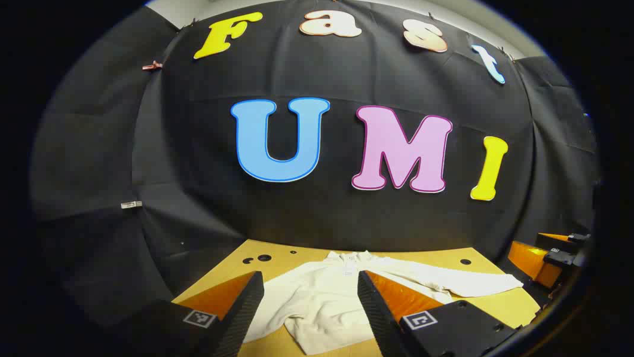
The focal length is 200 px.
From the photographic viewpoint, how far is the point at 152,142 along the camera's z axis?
0.587 metres

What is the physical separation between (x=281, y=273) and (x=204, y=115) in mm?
710

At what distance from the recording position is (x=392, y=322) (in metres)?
0.067

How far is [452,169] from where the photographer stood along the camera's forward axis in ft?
1.767

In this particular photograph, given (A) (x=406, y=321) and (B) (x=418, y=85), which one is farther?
(B) (x=418, y=85)

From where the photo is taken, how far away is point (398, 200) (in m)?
0.610

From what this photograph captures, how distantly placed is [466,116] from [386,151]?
1.146ft

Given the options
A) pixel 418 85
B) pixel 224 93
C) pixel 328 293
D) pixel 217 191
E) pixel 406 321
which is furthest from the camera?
pixel 217 191

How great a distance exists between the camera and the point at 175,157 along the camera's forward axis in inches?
26.34

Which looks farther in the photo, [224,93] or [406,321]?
[224,93]

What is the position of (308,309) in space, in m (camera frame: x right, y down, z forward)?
(-0.019, 0.356, 0.360)

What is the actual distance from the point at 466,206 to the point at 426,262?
277 millimetres

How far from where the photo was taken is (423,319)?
2.28 inches

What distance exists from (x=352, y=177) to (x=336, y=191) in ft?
0.256

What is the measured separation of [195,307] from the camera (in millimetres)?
70

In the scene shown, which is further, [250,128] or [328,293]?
[250,128]

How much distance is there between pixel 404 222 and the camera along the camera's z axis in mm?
629

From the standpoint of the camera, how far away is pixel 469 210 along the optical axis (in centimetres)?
54.2

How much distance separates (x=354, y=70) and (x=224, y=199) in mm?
718

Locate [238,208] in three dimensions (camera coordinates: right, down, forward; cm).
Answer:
(-31.3, 13.3, 71.2)

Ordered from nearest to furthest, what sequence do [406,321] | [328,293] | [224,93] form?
[406,321], [328,293], [224,93]

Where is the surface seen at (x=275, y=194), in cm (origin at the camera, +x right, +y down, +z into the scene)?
(-14.8, 6.2, 67.1)

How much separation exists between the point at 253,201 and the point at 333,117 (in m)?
0.449
